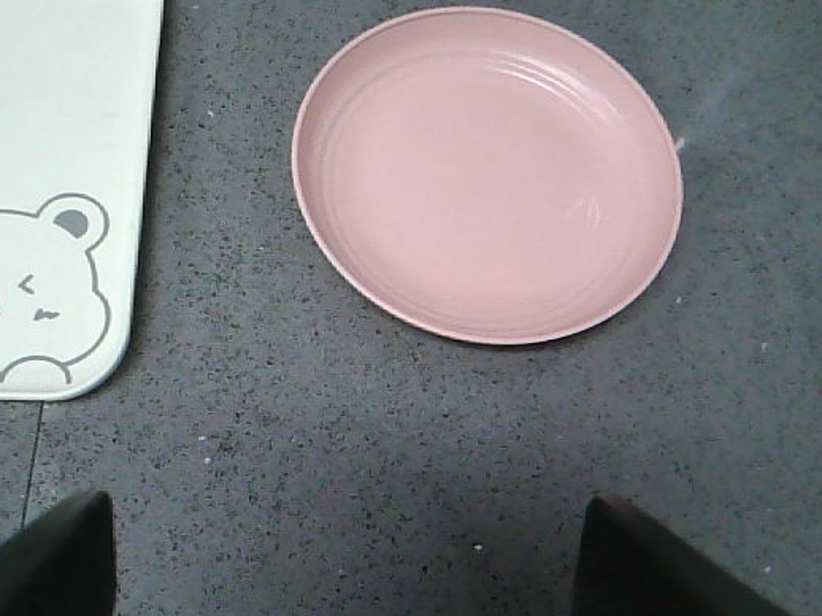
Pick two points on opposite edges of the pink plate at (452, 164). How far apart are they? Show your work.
Real size ≈ 19.7 cm
Endpoints: (301, 114), (672, 238)
Apparent size = √((672 - 301)² + (238 - 114)²) = 391 px
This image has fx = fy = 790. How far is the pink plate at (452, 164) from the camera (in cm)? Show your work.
Distance = focal length × real size / apparent size = 790 × 19.7 / 391 = 39.8 cm
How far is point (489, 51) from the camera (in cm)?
44.2
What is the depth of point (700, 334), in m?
0.407
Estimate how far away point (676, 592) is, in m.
0.090
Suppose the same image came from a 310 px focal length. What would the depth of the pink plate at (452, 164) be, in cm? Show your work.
Distance = focal length × real size / apparent size = 310 × 19.7 / 391 = 15.6 cm
